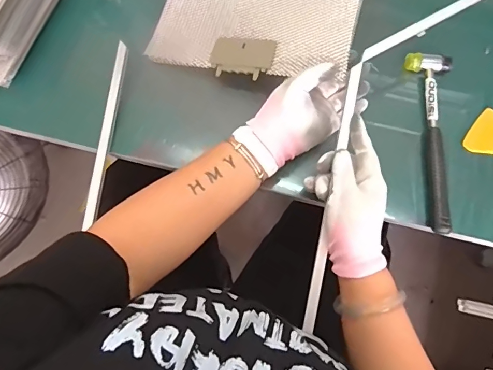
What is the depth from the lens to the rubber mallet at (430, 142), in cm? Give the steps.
Edges: (434, 54), (434, 232)
True span across the line of sight ≈ 23.3 cm
Apparent span = 232 − 54 = 178 px
Focal length ≈ 410 px
Depth = focal length × true span / apparent span = 410 × 23.3 / 178 = 53.7 cm
